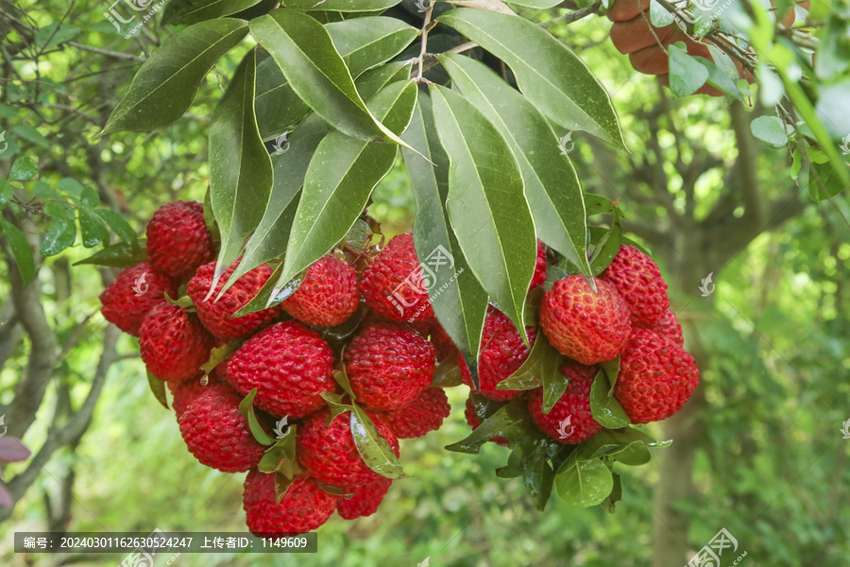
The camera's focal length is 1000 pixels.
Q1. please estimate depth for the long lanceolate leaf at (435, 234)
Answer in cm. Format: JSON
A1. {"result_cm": 29.7}

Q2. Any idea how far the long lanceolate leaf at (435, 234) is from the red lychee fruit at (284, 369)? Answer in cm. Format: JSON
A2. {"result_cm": 6.6}

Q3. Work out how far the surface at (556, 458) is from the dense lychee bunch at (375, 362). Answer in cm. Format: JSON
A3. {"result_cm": 7.5}

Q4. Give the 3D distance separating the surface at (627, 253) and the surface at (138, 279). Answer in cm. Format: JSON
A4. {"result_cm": 17.4}

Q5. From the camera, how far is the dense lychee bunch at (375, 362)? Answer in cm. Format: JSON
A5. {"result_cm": 32.2}

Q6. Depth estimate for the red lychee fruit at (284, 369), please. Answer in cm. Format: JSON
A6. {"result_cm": 31.6}

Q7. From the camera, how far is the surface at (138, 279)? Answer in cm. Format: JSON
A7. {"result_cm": 36.2}

